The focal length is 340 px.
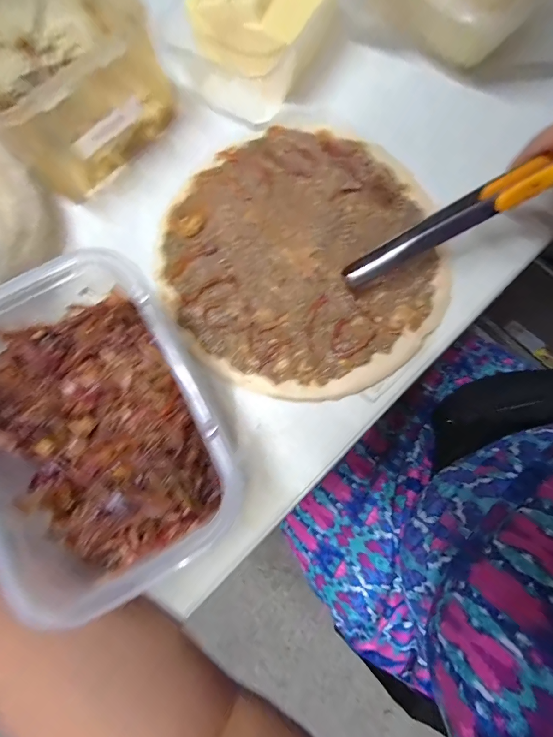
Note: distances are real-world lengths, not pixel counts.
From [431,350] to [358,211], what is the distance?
0.13 metres

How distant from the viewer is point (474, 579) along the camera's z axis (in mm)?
218

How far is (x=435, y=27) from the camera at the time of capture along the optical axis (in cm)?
30.2

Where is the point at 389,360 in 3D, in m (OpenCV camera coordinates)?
(0.087, -0.005, 0.261)

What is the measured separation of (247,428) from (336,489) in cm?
19.6

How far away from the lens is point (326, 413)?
261 millimetres

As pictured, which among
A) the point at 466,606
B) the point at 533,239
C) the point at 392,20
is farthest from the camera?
the point at 392,20

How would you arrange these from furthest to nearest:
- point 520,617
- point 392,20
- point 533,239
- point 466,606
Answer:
1. point 392,20
2. point 533,239
3. point 466,606
4. point 520,617

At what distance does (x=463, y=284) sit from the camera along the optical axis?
0.883 ft

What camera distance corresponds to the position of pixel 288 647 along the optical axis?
2.721ft

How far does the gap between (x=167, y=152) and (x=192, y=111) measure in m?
0.05

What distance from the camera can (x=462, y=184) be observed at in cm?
38.6

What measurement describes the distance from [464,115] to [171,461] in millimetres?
405

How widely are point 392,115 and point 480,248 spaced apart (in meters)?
0.19

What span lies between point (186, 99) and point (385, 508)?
1.520 ft

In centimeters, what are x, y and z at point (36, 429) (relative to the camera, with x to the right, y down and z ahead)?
(-15.3, 3.9, 22.3)

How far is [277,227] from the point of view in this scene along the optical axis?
29.5 cm

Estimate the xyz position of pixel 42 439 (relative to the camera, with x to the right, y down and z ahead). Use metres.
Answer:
(-0.148, 0.045, 0.221)

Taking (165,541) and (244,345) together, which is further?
(244,345)

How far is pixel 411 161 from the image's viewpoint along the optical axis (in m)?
0.40

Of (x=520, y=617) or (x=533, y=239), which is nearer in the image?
(x=520, y=617)

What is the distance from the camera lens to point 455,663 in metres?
0.20
